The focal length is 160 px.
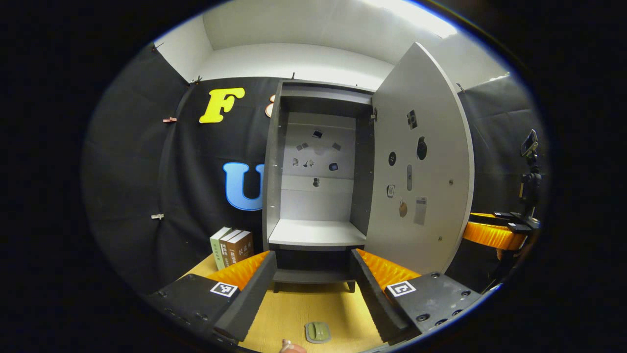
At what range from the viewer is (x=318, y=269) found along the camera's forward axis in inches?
22.58

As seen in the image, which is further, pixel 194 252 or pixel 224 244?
pixel 194 252

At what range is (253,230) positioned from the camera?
0.932m

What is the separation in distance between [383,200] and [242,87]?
1264 mm

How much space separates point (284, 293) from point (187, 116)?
59.12 inches

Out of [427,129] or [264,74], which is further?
[264,74]

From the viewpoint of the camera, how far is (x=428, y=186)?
10.46 inches

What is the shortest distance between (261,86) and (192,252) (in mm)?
1584

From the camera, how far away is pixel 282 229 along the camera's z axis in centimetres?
62.3

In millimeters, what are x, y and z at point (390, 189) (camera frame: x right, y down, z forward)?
(231, 36, 417)

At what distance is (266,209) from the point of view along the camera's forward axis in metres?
0.496

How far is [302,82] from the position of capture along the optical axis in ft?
1.735

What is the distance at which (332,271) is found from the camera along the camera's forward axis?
0.554 m

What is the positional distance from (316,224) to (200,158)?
921mm

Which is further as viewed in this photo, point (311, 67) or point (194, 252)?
point (311, 67)

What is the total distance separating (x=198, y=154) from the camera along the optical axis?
893mm

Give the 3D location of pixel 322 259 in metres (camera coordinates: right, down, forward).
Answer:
(0.050, 0.443, 0.664)
